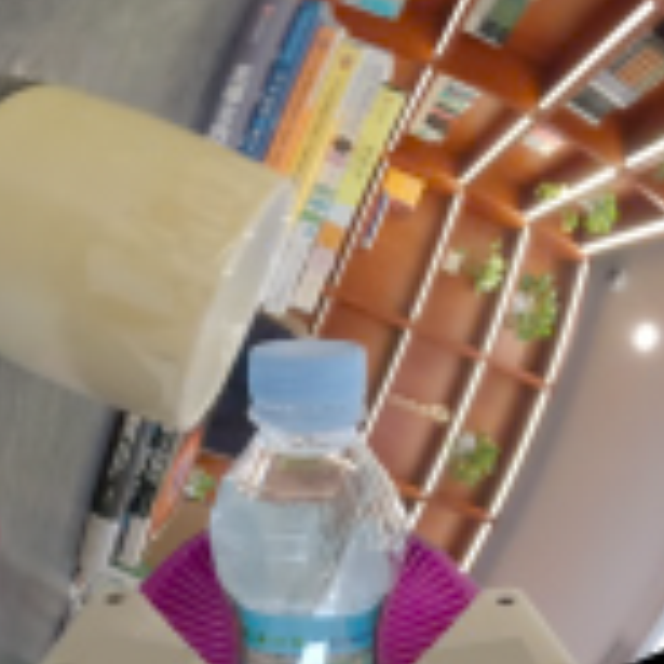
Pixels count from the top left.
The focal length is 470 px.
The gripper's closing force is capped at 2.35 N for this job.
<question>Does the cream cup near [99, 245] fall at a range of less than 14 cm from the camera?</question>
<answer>yep</answer>
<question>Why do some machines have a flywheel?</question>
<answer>A flywheel stores rotational energy and helps keep the machine's speed steady.</answer>
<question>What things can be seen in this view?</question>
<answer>A clear bottle with a blue cap, a cream cup, books, shelves with plants, and purple ribbed gripper pads.</answer>
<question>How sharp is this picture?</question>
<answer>It is soft and blurry, with little fine detail visible.</answer>
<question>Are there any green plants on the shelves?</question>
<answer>Yes, there are several.</answer>
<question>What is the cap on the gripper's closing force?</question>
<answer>2.35 N</answer>
